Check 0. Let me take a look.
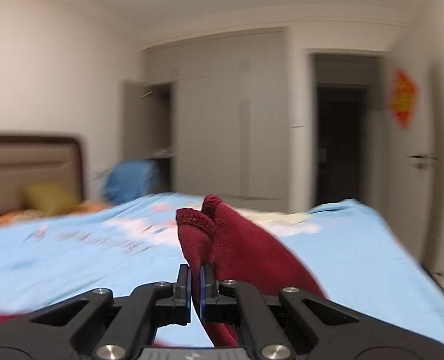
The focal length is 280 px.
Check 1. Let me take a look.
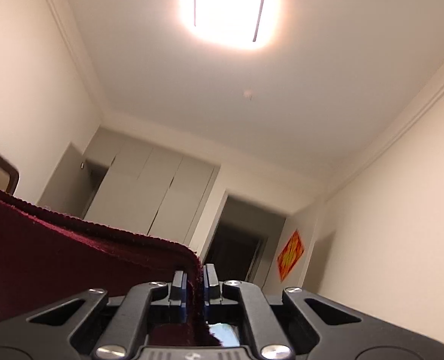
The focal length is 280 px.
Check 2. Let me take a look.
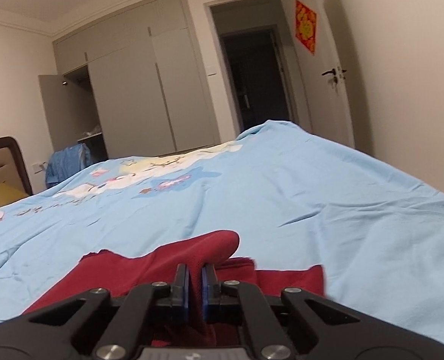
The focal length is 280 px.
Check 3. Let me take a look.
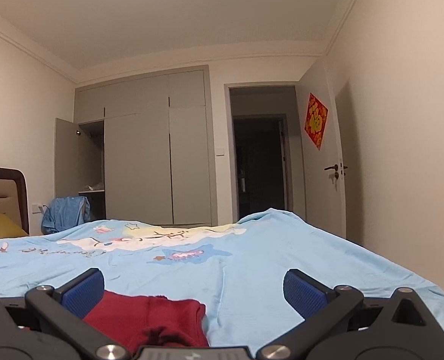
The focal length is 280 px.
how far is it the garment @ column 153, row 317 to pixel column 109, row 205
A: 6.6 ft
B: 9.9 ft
B

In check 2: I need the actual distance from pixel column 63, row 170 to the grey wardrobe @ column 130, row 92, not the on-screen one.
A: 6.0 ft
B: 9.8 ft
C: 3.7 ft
C

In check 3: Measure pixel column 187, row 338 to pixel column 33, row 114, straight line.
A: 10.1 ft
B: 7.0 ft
A

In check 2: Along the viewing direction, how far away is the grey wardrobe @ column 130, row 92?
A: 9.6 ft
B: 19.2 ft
A

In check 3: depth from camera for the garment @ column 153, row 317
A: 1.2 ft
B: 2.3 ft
A

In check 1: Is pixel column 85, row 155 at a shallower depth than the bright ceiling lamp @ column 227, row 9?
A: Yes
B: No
B

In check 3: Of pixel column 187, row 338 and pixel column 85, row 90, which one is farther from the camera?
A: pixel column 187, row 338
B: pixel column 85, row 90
B

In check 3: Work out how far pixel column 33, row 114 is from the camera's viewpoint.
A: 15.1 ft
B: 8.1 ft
B

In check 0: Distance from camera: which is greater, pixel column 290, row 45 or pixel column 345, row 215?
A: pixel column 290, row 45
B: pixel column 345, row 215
A

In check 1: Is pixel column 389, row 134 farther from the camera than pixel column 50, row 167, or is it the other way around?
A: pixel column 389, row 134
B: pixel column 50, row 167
B

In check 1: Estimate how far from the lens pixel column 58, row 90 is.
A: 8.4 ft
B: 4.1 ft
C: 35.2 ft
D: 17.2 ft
A

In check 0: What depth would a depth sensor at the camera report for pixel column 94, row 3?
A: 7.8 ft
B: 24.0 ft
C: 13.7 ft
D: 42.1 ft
A

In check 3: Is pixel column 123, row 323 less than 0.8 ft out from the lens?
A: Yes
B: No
B

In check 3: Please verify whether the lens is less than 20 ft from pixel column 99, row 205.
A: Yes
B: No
A

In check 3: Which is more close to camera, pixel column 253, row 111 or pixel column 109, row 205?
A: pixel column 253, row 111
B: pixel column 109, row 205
B

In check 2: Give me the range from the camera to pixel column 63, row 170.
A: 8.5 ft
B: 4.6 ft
A

